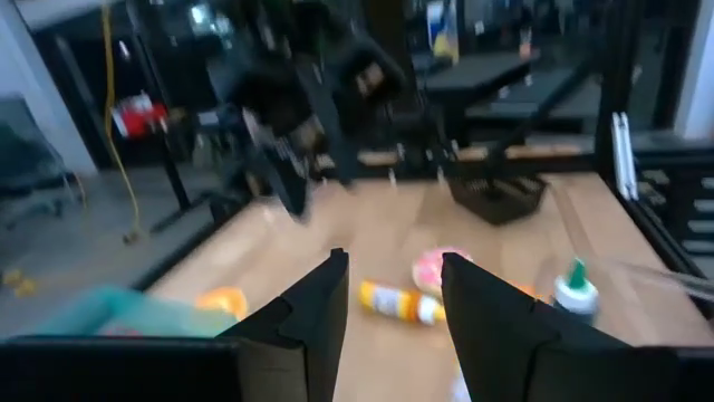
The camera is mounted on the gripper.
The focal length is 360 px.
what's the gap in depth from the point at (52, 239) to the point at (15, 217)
about 2.1 feet
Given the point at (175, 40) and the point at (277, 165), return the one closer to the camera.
the point at (277, 165)
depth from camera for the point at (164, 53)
about 13.0 feet
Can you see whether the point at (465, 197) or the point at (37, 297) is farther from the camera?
the point at (37, 297)
